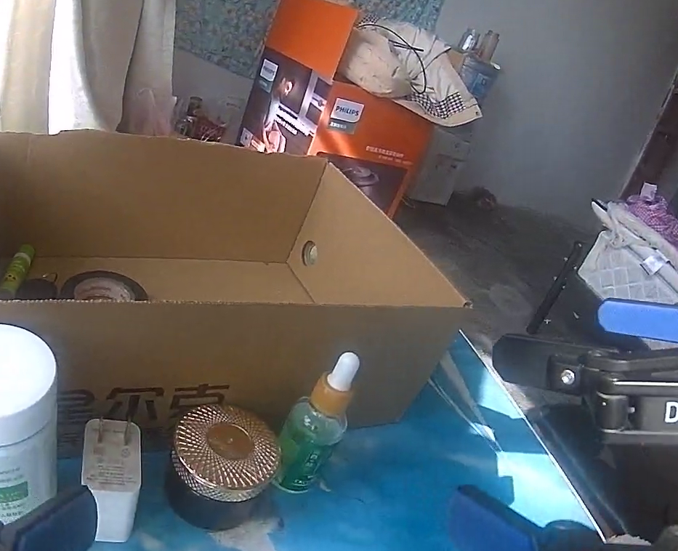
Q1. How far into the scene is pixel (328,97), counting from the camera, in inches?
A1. 59.3 inches

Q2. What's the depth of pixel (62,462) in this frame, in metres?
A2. 0.270 metres

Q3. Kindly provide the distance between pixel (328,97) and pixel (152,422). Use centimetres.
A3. 135.8 centimetres

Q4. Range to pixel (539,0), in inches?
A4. 99.1 inches

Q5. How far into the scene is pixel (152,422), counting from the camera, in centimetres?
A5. 28.6 centimetres

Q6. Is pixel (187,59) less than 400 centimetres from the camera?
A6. Yes

